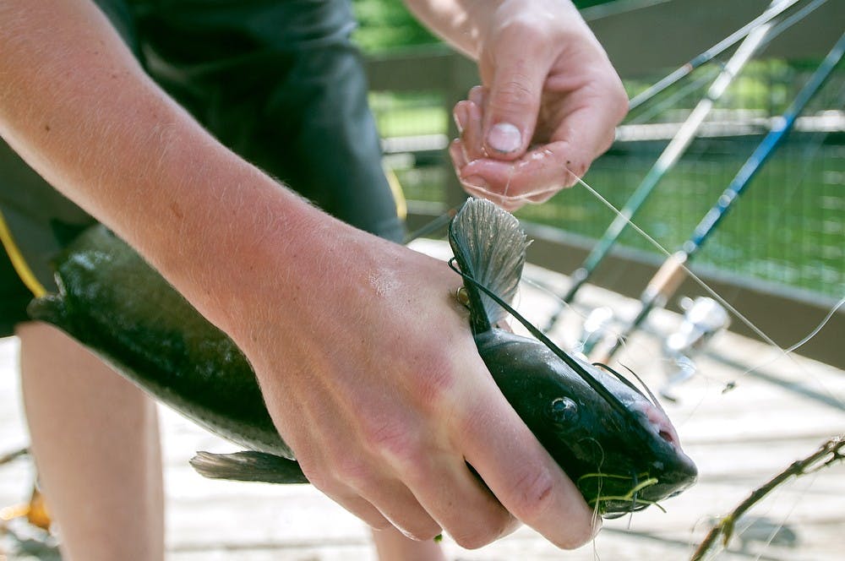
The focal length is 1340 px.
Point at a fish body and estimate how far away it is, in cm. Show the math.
Position in the image: (242, 414)
Edges: (29, 307), (668, 424)
Span in pixels = √((668 - 29)² + (424 - 307)²) = 650 px
Physical span ≈ 36.4 cm
Depth = focal length · physical span / span in pixels = 1340 · 36.4 / 650 = 75.0 cm
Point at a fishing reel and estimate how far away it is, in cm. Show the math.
Position in the image: (691, 339)
Edges: (662, 396), (711, 298)
Span in pixels = √((711 - 662)² + (396 - 298)²) = 110 px
Physical span ≈ 9.8 cm
Depth = focal length · physical span / span in pixels = 1340 · 9.8 / 110 = 119.4 cm
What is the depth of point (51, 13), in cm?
65.4
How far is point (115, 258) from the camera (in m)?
0.869
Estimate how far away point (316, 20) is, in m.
1.036
